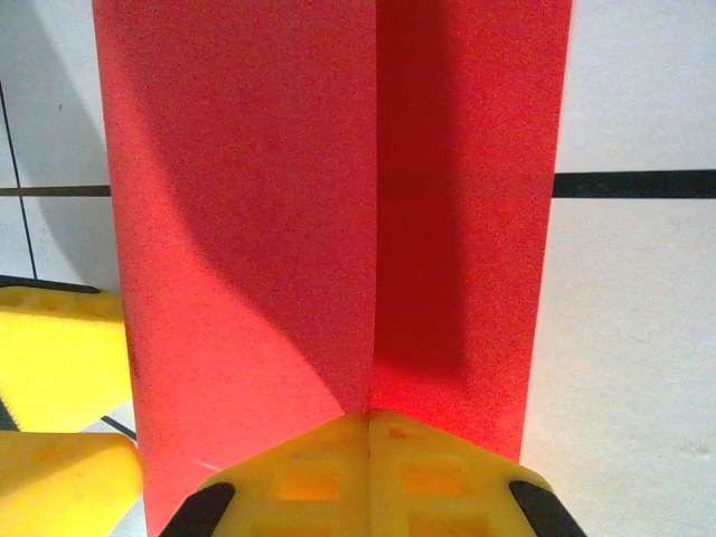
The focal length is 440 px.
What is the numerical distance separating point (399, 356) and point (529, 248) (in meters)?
0.035

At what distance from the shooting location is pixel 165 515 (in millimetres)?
124

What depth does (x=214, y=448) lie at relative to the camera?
11.2cm

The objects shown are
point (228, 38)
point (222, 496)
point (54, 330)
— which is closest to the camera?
point (222, 496)

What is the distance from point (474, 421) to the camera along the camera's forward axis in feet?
0.286

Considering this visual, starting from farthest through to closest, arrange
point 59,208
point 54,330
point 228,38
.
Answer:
1. point 59,208
2. point 54,330
3. point 228,38

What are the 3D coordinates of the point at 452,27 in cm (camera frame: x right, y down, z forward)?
(1.6, -4.2, 7.5)

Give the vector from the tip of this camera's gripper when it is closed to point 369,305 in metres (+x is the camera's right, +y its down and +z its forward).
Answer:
(0.000, -0.028, 0.000)

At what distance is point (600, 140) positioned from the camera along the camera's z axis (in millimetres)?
66

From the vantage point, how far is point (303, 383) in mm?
100

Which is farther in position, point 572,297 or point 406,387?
point 406,387

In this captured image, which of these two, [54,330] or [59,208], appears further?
[59,208]

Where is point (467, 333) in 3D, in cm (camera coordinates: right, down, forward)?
(2.1, 1.2, 8.5)

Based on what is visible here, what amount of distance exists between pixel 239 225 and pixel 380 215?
0.030 meters

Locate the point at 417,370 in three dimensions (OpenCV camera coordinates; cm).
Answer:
(1.3, 2.0, 9.2)

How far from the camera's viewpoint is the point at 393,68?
8.2 cm

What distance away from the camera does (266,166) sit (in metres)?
0.090

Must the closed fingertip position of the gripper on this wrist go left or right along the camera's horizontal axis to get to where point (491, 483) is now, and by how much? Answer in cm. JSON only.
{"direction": "right", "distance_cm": 1.7}

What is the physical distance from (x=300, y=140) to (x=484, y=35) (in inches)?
1.50

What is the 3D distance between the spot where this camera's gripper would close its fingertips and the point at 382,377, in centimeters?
1.3

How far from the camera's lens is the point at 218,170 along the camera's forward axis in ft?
0.305

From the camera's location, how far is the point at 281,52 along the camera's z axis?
0.084 meters

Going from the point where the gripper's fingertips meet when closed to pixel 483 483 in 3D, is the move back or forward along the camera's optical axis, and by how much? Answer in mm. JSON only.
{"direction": "back", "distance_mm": 31}

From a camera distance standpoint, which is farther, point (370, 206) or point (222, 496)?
point (370, 206)

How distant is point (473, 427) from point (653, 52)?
69mm

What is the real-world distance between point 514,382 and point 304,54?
73mm

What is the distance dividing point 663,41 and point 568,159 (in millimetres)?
19
